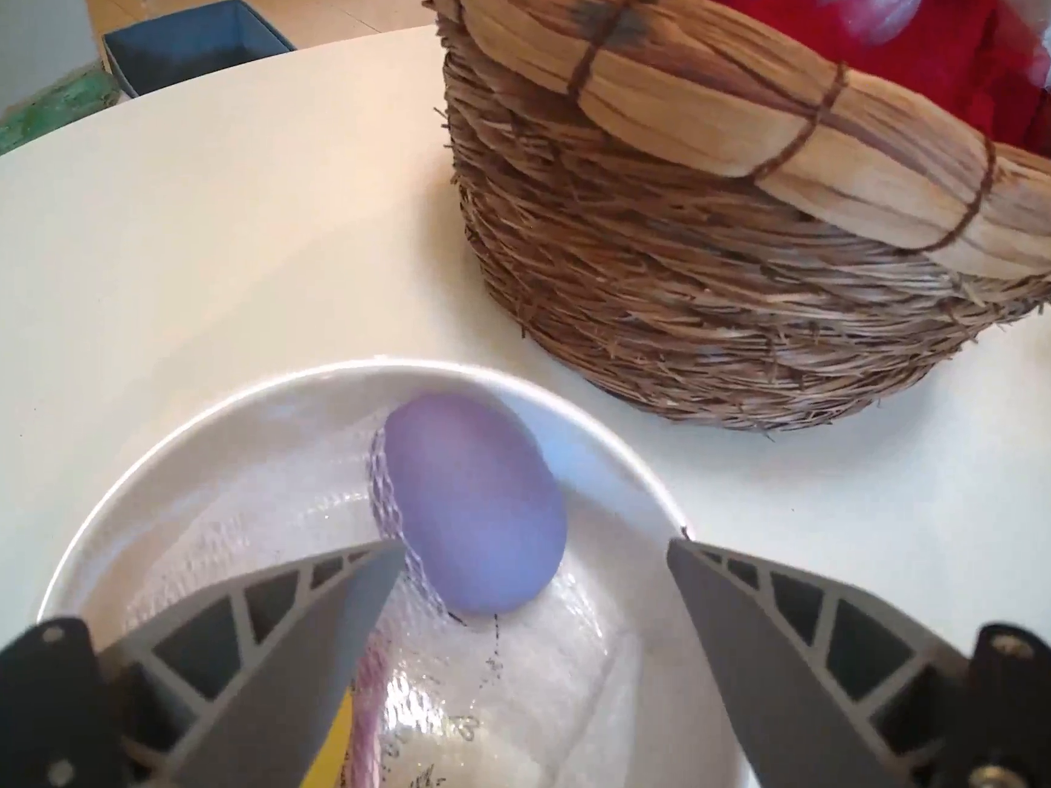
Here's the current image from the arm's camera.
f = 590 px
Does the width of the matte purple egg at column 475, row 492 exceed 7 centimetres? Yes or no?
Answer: no
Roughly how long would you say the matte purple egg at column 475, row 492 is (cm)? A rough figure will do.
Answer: 5 centimetres
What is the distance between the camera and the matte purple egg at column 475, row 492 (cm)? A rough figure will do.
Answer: 12 centimetres
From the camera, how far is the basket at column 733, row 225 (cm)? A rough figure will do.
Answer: 13 centimetres
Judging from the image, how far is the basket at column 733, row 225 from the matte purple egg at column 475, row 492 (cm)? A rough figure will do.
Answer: 8 centimetres
